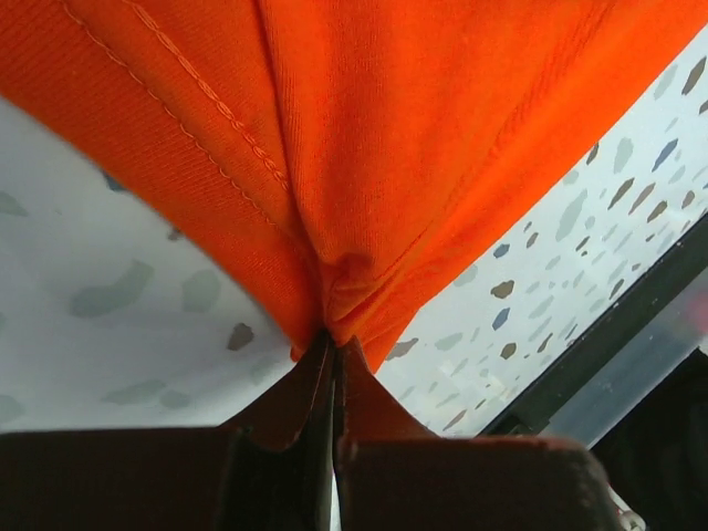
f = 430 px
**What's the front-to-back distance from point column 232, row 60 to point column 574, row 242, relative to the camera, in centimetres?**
13.7 cm

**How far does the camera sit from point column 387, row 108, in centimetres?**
11.3 cm

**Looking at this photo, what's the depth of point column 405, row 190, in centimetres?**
12.8 cm

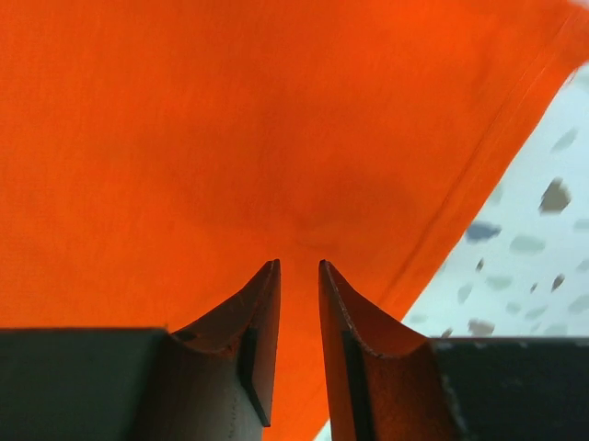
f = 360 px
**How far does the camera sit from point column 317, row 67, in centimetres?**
13.5 cm

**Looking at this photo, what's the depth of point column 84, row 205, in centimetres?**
15.0 cm

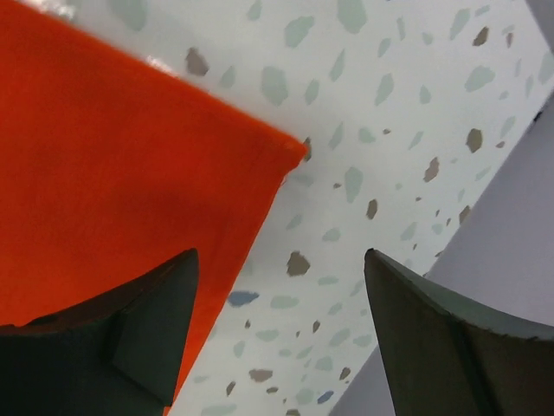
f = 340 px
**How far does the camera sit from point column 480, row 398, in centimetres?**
6.4 cm

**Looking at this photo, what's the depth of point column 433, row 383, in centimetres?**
8.1 cm

